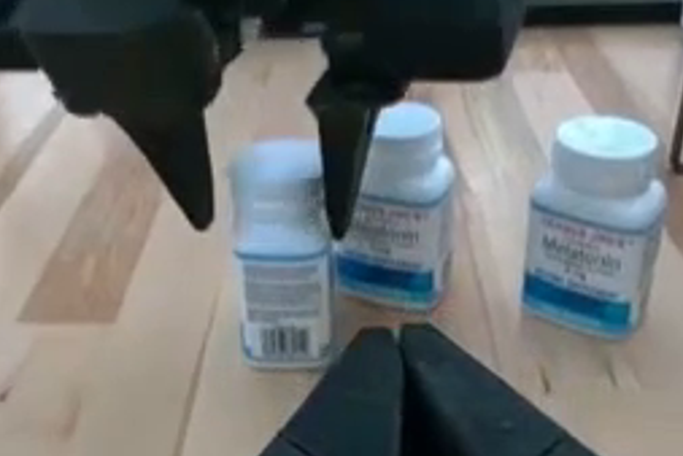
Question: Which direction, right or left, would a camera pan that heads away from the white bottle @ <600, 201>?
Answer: left

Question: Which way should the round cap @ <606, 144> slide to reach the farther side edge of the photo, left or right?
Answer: left

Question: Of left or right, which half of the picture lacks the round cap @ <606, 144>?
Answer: left

